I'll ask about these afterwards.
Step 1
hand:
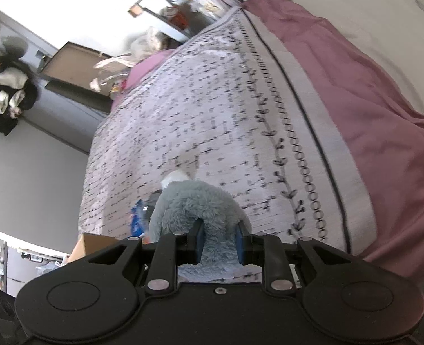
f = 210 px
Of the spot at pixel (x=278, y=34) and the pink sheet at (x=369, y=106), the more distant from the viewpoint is the spot at pixel (x=278, y=34).
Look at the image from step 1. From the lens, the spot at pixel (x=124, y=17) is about 31.3 inches away.
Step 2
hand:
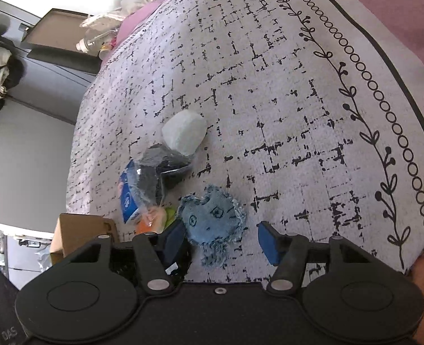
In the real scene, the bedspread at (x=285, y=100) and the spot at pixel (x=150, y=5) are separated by 25.1 inches, point to point.
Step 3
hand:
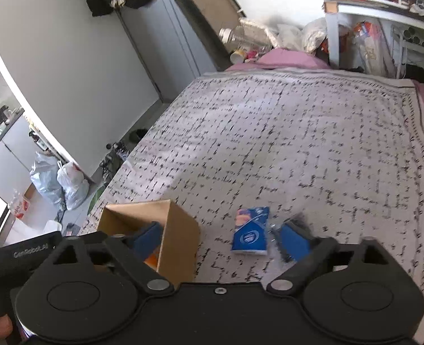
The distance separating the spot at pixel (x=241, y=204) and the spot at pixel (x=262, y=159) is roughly 3.9 inches.
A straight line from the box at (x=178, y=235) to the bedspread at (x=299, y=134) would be 11.6 inches long.
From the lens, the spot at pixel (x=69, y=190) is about 47.0 inches away.
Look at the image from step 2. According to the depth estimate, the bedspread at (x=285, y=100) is 6.6 inches from the camera.
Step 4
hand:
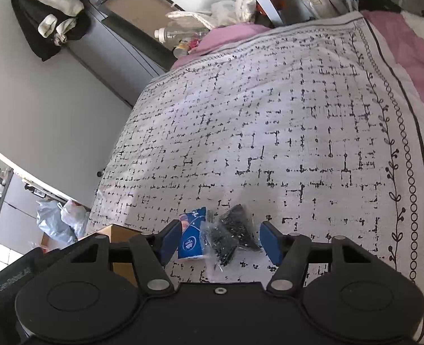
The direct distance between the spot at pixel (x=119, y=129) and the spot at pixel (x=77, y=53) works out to 29.2 inches.
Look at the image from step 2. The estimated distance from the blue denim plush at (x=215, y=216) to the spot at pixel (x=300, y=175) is 2.9 inches.
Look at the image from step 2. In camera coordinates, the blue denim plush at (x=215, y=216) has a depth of 6.4 inches.
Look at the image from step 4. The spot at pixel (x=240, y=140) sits 12.9 inches from the camera.
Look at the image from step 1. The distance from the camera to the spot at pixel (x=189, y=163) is 13.4 inches.
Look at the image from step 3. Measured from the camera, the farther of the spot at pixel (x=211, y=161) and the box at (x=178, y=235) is the spot at pixel (x=211, y=161).
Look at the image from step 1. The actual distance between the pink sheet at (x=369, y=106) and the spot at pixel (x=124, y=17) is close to 44.9 inches.
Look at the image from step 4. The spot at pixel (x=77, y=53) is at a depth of 45.7 inches.
